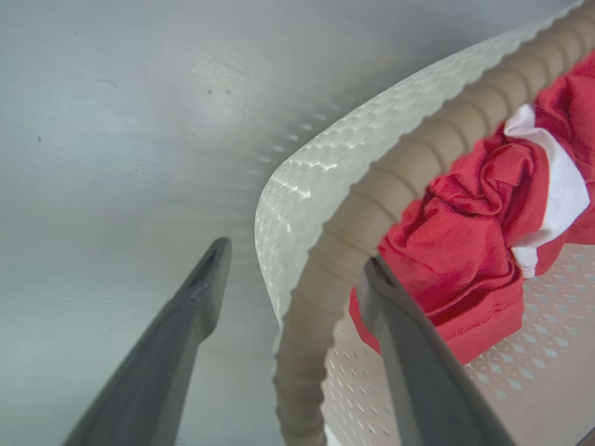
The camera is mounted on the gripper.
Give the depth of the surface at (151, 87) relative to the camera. about 17.7 centimetres
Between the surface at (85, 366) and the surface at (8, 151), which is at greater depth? the surface at (85, 366)
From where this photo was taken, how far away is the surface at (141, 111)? about 17.7 centimetres
